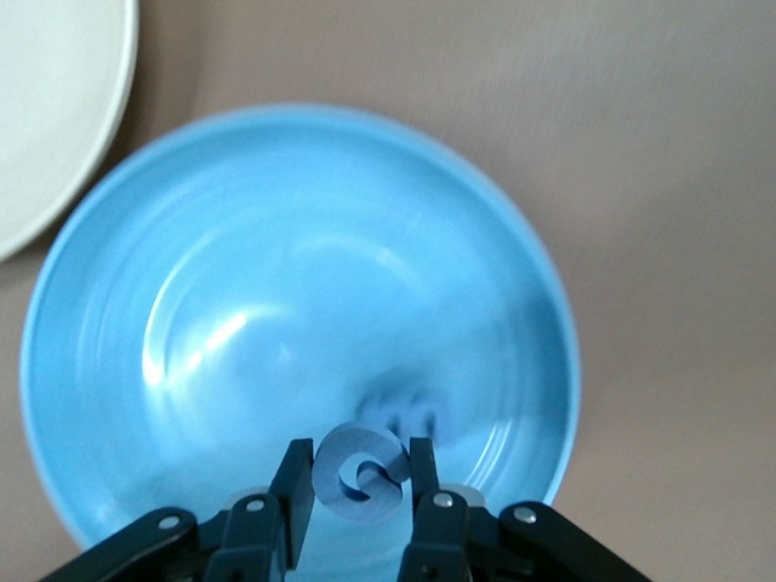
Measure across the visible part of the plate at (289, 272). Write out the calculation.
True span ≈ 18.8 cm
Edge pixels: (23, 339), (563, 293)
Span in the image = sqrt((563 - 23)^2 + (339 - 293)^2) = 542 px
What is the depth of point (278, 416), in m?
0.189
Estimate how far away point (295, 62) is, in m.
0.177
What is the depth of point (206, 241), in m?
0.179
